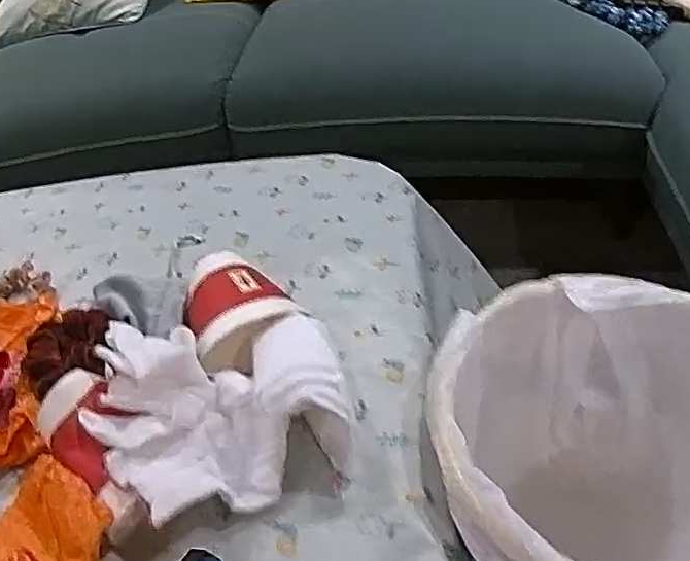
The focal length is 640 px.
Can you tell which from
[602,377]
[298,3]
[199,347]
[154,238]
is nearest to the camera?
[199,347]

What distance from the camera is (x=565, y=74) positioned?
94.2 cm

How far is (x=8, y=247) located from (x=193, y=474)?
0.381 meters

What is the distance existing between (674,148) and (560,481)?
583mm

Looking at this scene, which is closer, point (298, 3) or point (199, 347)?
point (199, 347)

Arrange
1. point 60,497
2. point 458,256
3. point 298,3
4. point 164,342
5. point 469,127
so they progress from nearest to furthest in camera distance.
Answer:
point 60,497
point 164,342
point 458,256
point 469,127
point 298,3

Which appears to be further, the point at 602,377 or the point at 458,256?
the point at 458,256

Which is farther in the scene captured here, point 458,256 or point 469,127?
point 469,127

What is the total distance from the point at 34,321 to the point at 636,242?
3.660 feet

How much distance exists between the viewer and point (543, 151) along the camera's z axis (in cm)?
101.0

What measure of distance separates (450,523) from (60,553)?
22.8 cm

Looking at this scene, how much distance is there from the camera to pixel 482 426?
1.537 feet

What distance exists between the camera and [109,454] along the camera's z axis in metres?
0.337

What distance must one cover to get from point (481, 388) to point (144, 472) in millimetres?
231

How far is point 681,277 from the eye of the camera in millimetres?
1124

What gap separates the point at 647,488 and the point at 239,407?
0.363 m

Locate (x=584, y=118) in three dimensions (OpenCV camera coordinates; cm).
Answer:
(36.8, -26.8, 95.1)

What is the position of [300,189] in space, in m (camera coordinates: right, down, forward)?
(-0.043, -0.084, 0.594)

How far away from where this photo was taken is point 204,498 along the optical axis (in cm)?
32.8

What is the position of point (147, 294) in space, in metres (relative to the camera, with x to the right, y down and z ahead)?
(-0.151, 0.007, 0.472)

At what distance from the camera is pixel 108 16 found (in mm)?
1141

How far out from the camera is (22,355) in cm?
43.1

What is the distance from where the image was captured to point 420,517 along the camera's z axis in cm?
33.7
